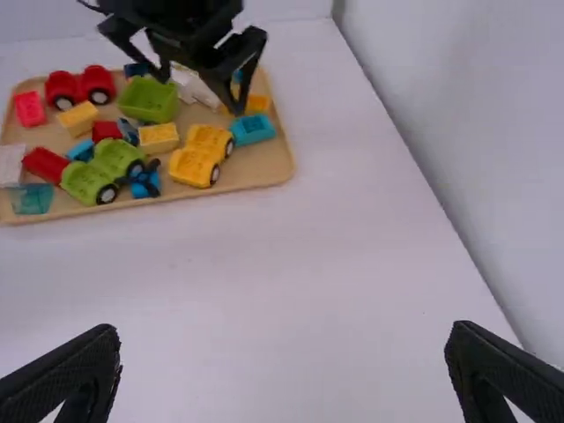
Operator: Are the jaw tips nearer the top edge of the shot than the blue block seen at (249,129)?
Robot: no
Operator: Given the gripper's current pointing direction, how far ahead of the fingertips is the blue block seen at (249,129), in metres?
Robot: 0.417 metres
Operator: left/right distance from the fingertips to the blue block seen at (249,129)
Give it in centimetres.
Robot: 4.9 centimetres to the left
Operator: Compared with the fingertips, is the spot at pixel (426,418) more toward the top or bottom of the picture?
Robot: bottom
